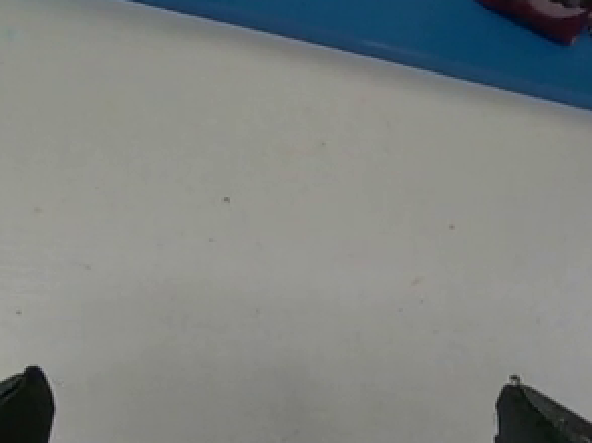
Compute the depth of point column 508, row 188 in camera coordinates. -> 44.8 centimetres.
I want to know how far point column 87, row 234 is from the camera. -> 35.9 centimetres.
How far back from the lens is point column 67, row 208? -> 36.1 centimetres.
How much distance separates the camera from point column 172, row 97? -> 40.2 centimetres.
